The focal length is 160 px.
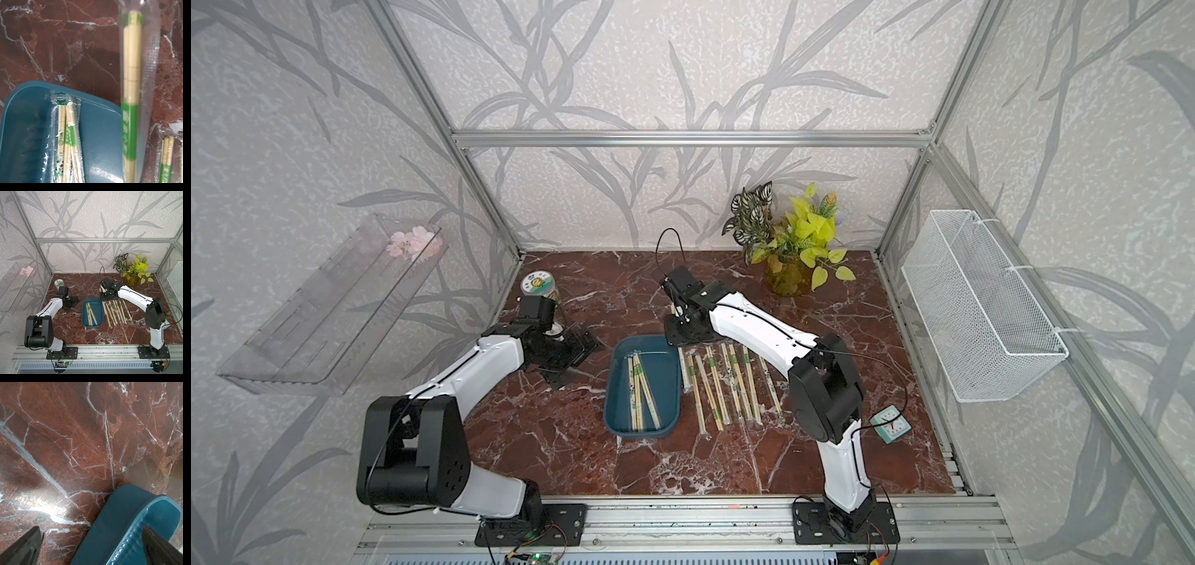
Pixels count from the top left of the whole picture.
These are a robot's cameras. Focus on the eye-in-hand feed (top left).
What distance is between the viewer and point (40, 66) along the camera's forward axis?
10.55 inches

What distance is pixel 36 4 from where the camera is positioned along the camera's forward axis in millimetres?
272

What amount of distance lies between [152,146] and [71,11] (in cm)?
20.3

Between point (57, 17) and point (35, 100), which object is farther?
point (57, 17)

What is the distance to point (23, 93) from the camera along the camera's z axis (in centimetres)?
19.9

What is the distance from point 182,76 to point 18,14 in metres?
0.257

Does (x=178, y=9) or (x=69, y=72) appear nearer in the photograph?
(x=178, y=9)

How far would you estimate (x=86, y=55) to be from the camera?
23.2 cm

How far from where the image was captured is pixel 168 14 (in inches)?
7.15

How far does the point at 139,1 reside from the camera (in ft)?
0.652

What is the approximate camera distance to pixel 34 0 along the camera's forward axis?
27.4 centimetres

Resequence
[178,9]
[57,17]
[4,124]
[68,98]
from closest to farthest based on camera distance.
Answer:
[178,9] → [4,124] → [68,98] → [57,17]

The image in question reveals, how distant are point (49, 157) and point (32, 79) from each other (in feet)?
0.374

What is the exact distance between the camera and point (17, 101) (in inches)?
8.02

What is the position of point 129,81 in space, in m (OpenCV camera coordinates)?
(0.016, -0.004, 0.064)

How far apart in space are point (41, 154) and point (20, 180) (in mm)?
39

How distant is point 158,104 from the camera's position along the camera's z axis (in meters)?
0.183

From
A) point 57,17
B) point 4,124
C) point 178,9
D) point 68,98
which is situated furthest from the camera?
point 57,17

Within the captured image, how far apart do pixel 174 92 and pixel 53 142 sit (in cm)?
18.3

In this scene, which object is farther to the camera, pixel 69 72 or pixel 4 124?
pixel 69 72

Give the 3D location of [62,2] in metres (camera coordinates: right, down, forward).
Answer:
(-0.035, -0.113, 0.251)

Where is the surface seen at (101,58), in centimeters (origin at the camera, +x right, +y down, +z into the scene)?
(1.6, -4.0, 22.1)

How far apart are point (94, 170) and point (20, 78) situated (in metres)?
0.177
